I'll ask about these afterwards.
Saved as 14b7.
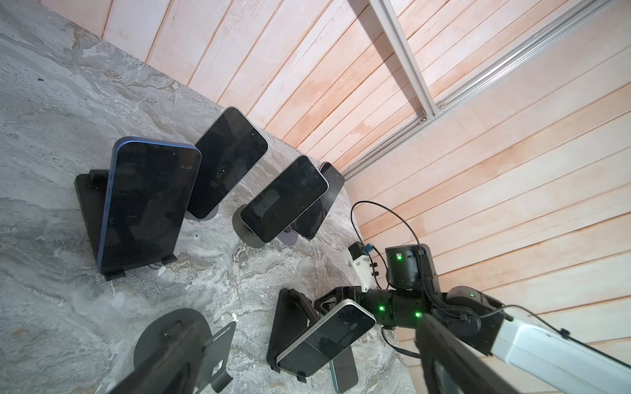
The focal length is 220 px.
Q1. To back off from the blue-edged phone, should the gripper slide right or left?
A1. Right.

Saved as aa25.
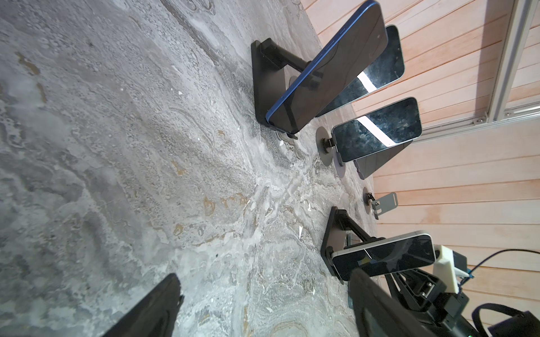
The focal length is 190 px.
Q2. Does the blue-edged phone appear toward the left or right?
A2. Right.

